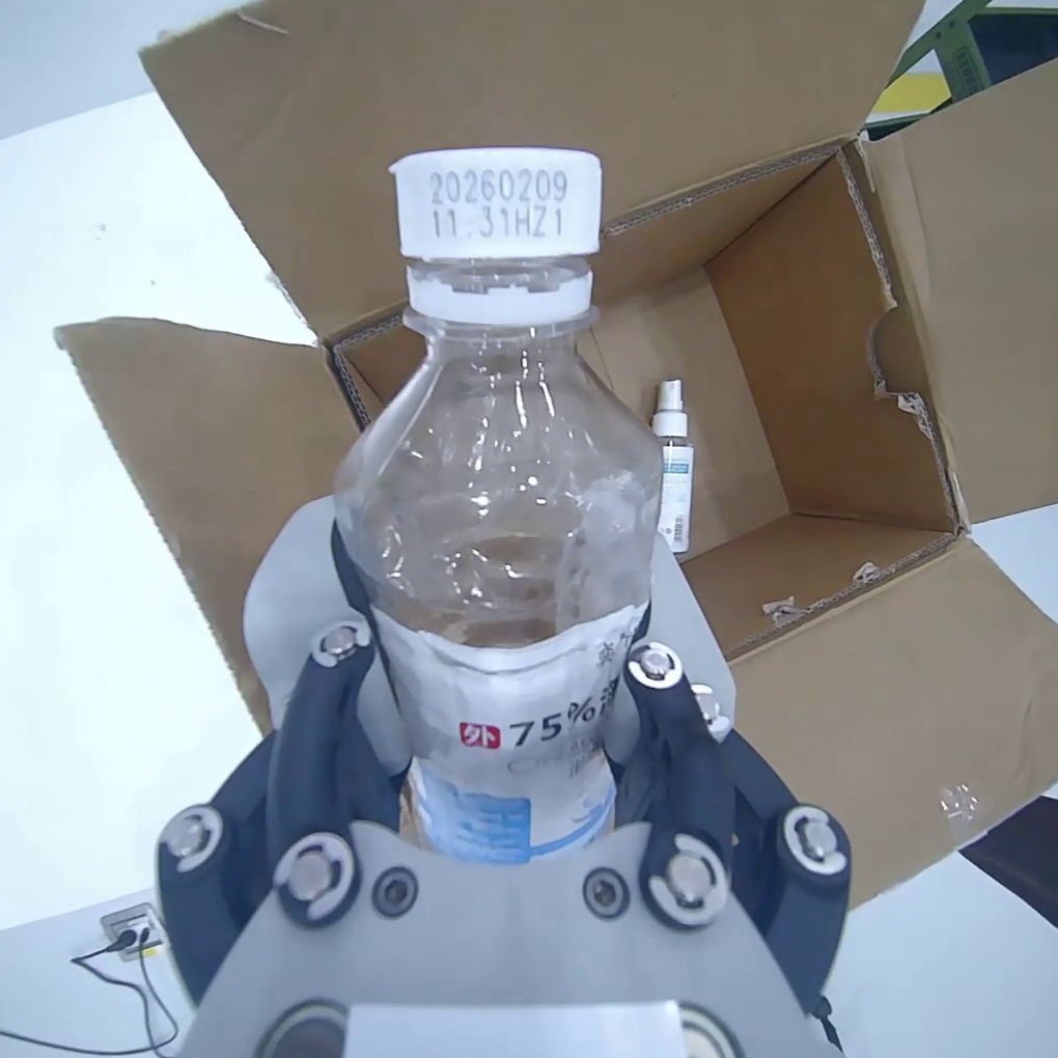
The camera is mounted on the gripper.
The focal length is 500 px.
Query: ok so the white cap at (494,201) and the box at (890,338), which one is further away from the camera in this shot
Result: The box is the more distant one.
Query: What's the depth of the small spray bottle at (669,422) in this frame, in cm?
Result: Close to 38.1 cm.
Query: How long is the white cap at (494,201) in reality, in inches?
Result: Maybe 1.2 in.
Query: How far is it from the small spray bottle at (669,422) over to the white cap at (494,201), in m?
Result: Looks like 0.341 m.
